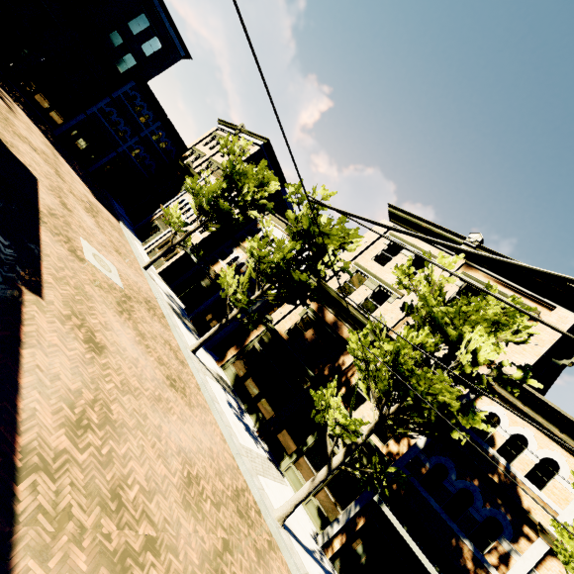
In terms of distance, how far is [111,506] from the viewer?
190 inches

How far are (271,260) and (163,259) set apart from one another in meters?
12.9

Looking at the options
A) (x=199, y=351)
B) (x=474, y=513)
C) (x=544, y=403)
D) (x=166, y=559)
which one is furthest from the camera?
(x=199, y=351)

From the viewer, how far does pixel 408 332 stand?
9.91 metres

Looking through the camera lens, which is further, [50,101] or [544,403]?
[50,101]

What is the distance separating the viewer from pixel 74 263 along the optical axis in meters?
10.4

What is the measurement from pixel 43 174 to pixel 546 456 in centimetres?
2379

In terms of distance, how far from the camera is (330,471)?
1035 centimetres

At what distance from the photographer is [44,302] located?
7090 millimetres

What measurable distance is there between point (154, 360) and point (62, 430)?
18.9ft

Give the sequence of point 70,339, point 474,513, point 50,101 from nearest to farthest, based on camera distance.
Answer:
1. point 70,339
2. point 474,513
3. point 50,101

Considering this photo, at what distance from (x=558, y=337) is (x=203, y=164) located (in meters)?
31.3

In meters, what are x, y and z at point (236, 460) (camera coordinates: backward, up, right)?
(-10.88, -5.92, -1.75)

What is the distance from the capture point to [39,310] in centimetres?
670

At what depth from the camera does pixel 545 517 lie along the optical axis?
10479 millimetres

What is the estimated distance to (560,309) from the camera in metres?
14.3

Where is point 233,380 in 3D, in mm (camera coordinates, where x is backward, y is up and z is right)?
(-17949, -5278, -3068)

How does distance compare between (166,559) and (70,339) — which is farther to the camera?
(70,339)

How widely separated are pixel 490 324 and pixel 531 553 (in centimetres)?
714

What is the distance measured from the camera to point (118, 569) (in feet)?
13.8

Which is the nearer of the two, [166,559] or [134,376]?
[166,559]

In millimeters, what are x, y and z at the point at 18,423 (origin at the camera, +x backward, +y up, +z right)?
(-4366, -1911, -3783)

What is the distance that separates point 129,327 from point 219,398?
531 centimetres
